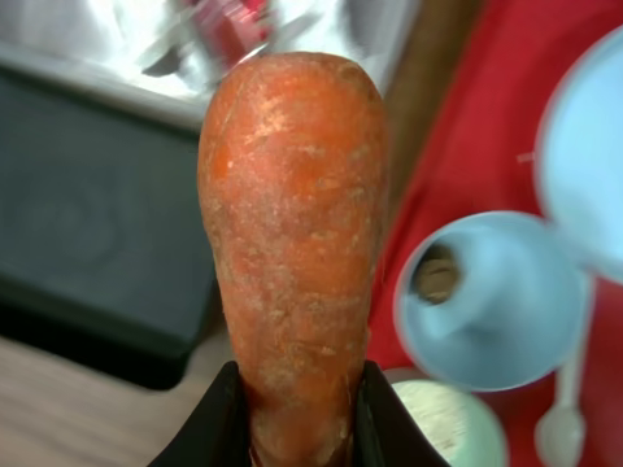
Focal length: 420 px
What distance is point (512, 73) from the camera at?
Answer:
Maybe 29.3 cm.
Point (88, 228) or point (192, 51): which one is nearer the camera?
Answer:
Point (192, 51) is closest.
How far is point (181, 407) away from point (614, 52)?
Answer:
About 41.5 cm.
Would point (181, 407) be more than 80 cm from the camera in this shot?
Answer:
no
